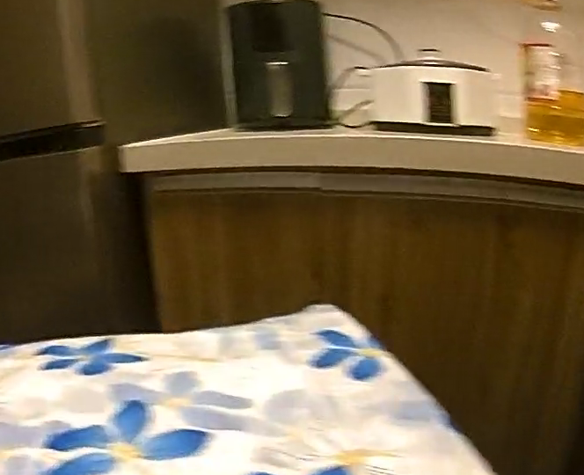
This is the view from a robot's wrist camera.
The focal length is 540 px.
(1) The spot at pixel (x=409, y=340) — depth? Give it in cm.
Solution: 88.2
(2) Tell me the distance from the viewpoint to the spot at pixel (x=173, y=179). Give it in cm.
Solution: 92.3
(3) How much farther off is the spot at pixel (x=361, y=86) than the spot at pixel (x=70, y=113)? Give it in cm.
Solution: 47.3
